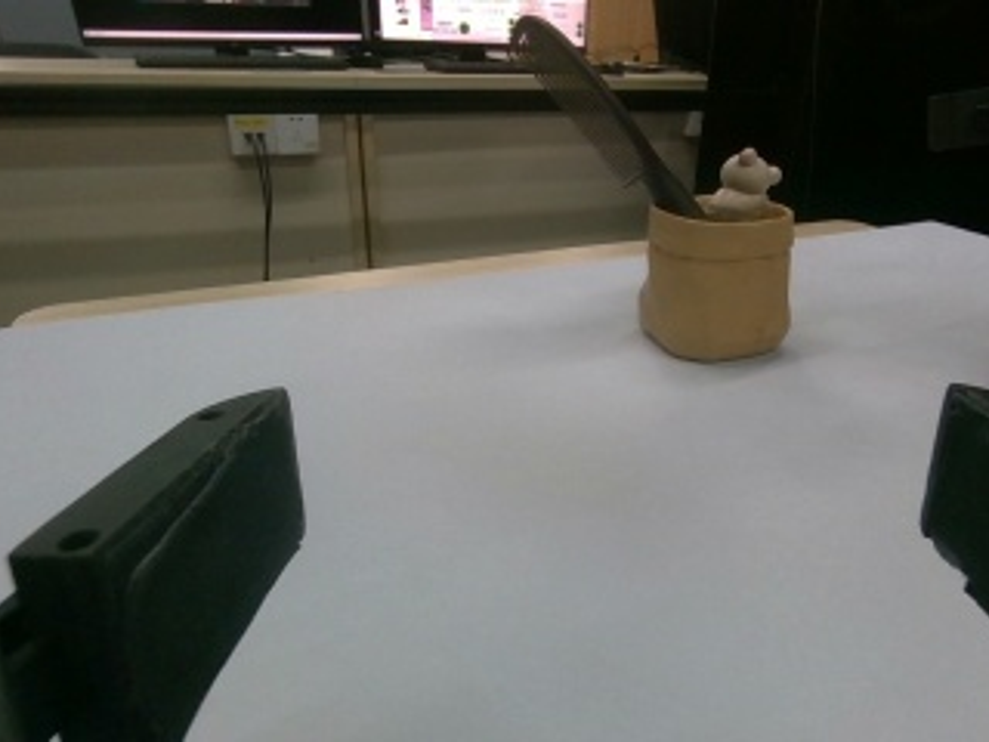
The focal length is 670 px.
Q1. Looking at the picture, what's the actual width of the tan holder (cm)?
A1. 7.4 cm

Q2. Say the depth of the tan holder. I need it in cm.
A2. 35.2 cm

